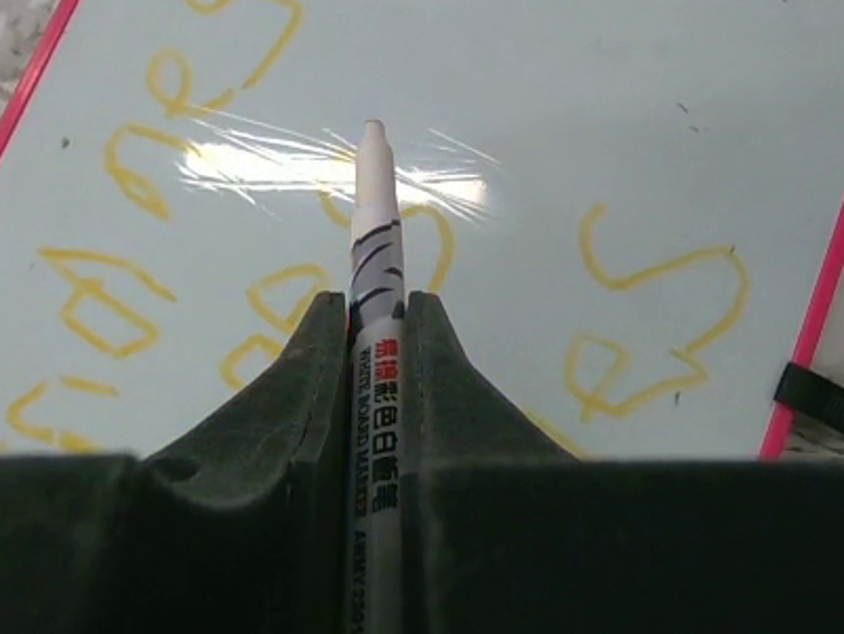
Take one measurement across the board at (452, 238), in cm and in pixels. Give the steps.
Real span ≈ 27.8 cm
Opposite edges: (17, 91), (808, 359)
Apparent span = √((808 - 17)² + (359 - 91)²) = 835 px
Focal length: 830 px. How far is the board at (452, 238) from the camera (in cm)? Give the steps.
Depth = focal length × real span / apparent span = 830 × 27.8 / 835 = 27.6 cm
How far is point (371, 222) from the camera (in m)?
0.156
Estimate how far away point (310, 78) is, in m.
0.282
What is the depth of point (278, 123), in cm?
28.0
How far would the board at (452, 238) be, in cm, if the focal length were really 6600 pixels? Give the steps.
Depth = focal length × real span / apparent span = 6600 × 27.8 / 835 = 219.7 cm
